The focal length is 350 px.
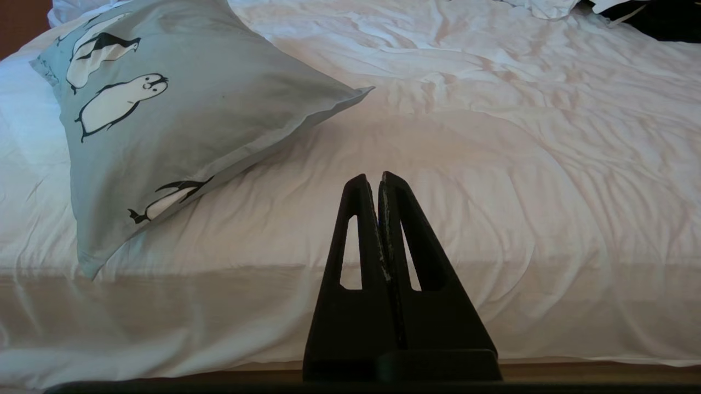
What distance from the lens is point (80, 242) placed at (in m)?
0.380

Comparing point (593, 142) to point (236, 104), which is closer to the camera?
point (236, 104)

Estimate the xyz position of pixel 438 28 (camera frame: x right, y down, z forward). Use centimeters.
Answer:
(24.5, -47.3, 97.0)

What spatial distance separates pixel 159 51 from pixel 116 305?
0.342 meters

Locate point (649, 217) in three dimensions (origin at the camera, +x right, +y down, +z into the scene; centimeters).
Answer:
(39.6, 2.3, 46.1)

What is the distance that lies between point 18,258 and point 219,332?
0.267 m

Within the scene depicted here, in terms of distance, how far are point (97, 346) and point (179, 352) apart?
0.128 metres

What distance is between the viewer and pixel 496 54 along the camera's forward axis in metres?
0.825

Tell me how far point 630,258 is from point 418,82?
474mm

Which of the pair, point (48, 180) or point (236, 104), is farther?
point (48, 180)

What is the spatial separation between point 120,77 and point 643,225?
0.689 m

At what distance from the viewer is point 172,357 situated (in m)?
0.540

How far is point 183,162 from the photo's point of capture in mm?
405

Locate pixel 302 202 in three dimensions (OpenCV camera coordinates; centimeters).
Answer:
(-6.4, 0.3, 47.9)

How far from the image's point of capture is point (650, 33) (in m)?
0.916

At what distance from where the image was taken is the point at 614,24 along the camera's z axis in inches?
38.47

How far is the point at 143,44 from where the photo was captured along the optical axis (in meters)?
0.468

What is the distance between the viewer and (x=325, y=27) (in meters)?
0.981

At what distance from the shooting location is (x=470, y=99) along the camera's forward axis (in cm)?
67.5

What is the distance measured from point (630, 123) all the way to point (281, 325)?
66.7 centimetres
